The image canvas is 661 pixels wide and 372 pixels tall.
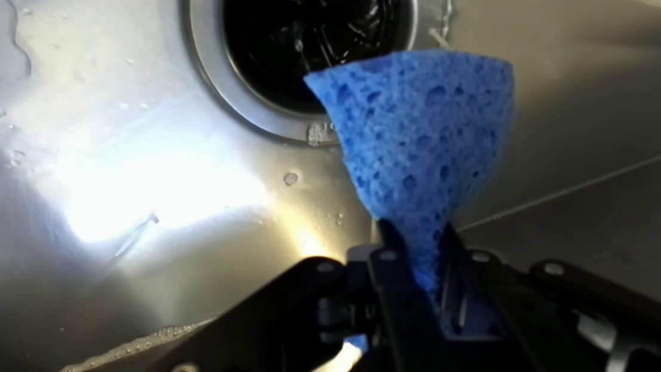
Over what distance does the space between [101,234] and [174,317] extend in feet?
0.229

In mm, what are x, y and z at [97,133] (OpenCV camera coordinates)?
(-112, -25, 211)

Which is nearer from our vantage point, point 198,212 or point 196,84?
point 196,84

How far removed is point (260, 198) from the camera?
0.240 metres

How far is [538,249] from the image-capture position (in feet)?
0.763

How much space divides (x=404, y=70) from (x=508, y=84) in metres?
0.037

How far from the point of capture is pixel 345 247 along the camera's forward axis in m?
0.259

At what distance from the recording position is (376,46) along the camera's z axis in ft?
0.762

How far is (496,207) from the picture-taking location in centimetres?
25.3

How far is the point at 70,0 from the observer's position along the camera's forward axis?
0.182 m

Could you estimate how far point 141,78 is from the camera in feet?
0.660

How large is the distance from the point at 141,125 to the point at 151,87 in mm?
20

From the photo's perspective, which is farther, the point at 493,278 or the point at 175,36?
the point at 175,36

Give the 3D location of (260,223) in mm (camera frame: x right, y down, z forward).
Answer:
(-40, 21, 247)

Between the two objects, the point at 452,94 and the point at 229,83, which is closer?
the point at 452,94

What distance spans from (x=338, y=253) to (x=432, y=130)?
0.136 metres

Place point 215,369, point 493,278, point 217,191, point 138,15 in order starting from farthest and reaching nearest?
point 217,191
point 138,15
point 493,278
point 215,369

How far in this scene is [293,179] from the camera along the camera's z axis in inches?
9.31

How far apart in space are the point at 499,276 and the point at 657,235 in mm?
149

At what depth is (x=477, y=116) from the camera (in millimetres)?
144

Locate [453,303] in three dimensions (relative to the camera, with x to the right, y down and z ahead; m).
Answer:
(0.037, 0.036, 0.133)

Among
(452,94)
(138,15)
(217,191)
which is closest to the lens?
(452,94)

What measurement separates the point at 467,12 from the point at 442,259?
12.4 cm
